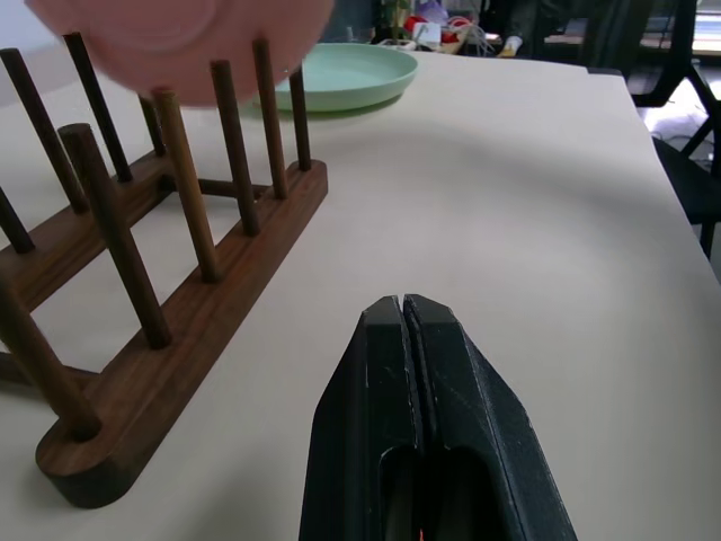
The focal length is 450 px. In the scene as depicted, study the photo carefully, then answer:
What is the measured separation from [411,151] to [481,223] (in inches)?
4.29

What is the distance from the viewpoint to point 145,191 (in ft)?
0.870

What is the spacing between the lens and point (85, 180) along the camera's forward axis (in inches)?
4.58

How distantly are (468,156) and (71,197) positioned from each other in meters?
0.257

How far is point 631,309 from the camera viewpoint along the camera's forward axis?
0.659 ft

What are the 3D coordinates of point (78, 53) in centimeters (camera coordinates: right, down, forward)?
(-14.1, -10.9, 22.0)

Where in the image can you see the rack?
(170,283)

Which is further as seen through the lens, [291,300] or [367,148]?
[367,148]

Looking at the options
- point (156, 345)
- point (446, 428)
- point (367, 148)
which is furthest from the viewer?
point (367, 148)

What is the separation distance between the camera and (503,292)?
21.0cm

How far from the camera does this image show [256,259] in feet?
0.660

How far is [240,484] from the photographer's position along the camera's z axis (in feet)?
0.448

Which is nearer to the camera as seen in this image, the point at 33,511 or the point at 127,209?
the point at 33,511

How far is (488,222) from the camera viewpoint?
0.847 ft

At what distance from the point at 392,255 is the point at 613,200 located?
158mm

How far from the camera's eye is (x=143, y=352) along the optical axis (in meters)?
0.154

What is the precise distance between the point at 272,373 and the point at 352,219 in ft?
0.390

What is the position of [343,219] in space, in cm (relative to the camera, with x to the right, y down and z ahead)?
(-1.0, -3.1, 26.3)
